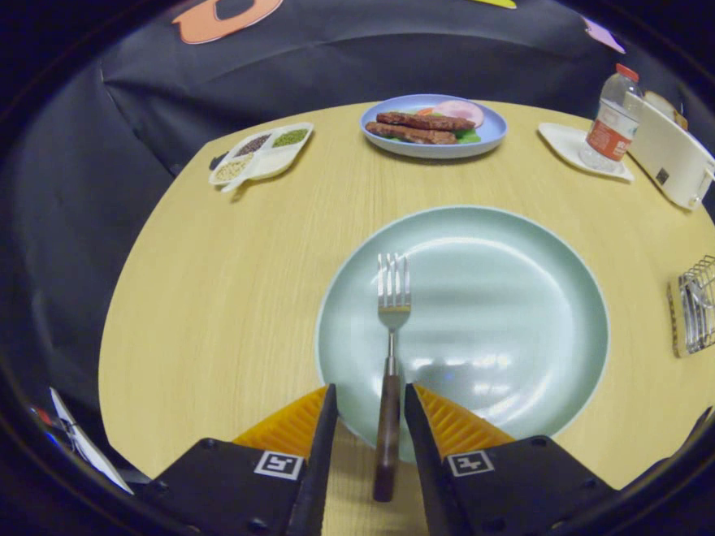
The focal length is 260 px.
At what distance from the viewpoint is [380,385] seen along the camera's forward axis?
166 mm

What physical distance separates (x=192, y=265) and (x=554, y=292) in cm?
38.6

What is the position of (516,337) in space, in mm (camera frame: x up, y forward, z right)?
(-59, 164, 119)

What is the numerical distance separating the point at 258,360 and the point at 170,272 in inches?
8.19

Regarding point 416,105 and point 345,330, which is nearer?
point 345,330

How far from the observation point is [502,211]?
188 mm

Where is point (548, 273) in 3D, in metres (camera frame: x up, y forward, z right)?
(-0.003, 0.174, 0.157)

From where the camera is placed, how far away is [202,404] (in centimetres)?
18.9

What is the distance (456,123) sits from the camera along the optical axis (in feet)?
0.91

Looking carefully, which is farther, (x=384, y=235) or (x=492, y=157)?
(x=492, y=157)

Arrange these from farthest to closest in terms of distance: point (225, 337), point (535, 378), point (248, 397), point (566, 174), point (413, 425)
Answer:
point (566, 174) > point (225, 337) > point (248, 397) > point (535, 378) > point (413, 425)

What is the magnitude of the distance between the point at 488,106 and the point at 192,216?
574mm

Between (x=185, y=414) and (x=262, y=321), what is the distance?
6.16 inches

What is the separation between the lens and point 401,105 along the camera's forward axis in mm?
366

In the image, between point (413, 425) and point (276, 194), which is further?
point (276, 194)

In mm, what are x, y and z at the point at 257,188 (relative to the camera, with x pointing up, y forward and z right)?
(130, 335, -141)

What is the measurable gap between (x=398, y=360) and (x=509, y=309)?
0.10 metres

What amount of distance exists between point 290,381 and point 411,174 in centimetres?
27.8

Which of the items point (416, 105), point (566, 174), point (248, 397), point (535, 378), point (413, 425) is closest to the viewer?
point (413, 425)

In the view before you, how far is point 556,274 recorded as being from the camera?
17.0cm

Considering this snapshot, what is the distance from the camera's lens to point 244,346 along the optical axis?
215 millimetres

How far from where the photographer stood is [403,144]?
0.880 feet

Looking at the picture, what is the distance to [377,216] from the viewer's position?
261 millimetres
